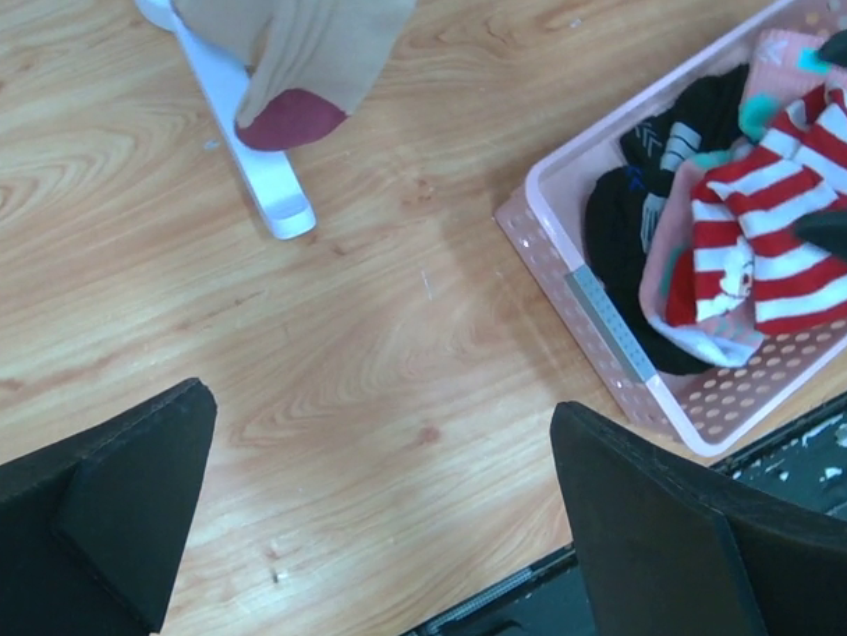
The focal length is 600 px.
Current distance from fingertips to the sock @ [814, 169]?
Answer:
35.5 cm
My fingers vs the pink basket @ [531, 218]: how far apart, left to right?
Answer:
right: 9.3 cm
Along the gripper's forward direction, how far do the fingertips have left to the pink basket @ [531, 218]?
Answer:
21.8 cm
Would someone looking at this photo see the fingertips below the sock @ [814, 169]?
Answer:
yes
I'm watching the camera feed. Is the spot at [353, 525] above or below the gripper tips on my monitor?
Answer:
below
